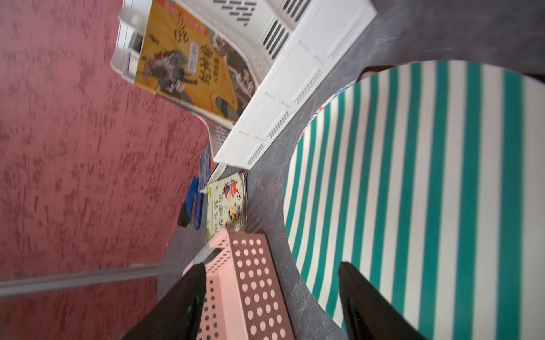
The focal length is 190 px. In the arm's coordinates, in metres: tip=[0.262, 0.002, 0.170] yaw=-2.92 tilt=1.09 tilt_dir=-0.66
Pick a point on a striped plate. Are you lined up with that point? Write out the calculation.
Striped plate: pixel (415, 197)
Where the gripper would land if lowered straight down: (279, 276)
Offset right in the image ≈ 0.030 m
Offset up in the image ≈ 0.047 m
Image right, in the arm's axes = (cos(yaw), sin(yaw)) = (cos(-2.92), sin(-2.92)) = (-0.976, -0.220)
Image up, in the arm's axes = (-sin(yaw), cos(yaw)) = (0.220, -0.976)
Move = offset right × image right + offset up × image up = 0.030 × (-0.976, -0.220) + 0.047 × (0.220, -0.976) = (-0.019, -0.052) m
Goal = tip + move = (0.262, 0.002) + (-0.019, -0.052) = (0.243, -0.050) m
Length of the move = √((-0.019)² + (-0.052)²) = 0.055 m
Lined up (within 0.02 m)? 0.055 ≥ 0.02, so no
